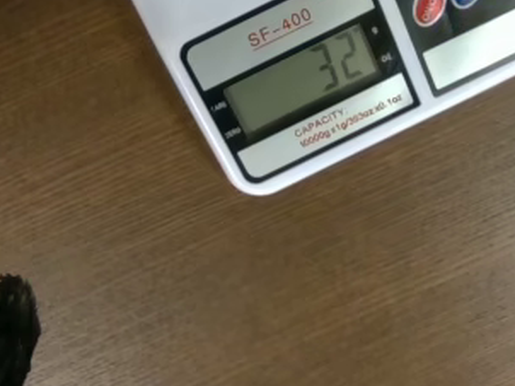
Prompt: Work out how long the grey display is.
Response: 2.0 in

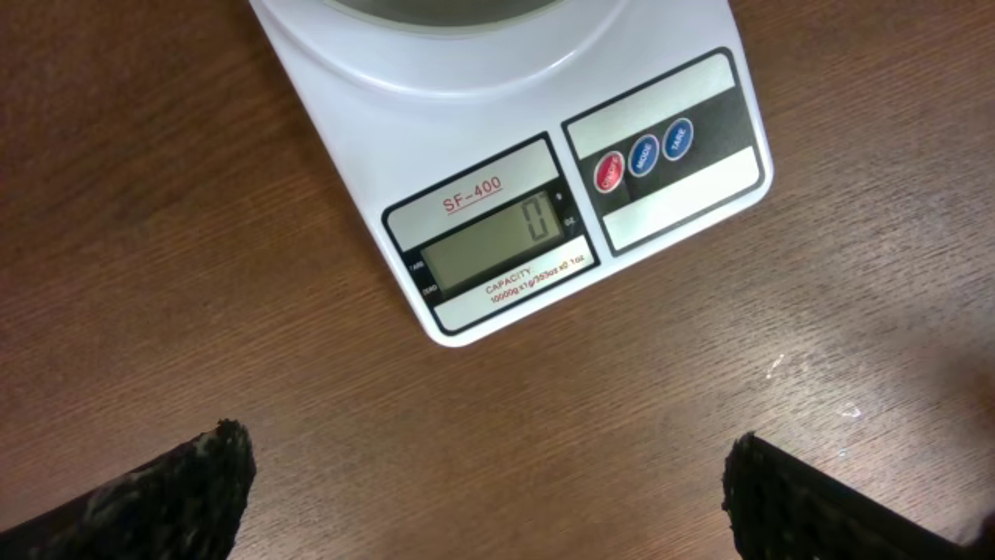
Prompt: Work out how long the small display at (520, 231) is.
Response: 2.0 in

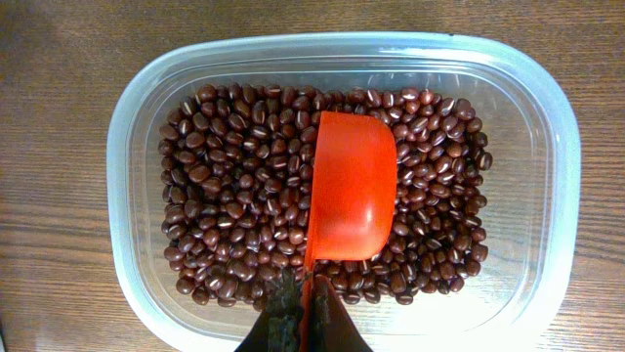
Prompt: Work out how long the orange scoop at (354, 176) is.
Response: 2.1 in

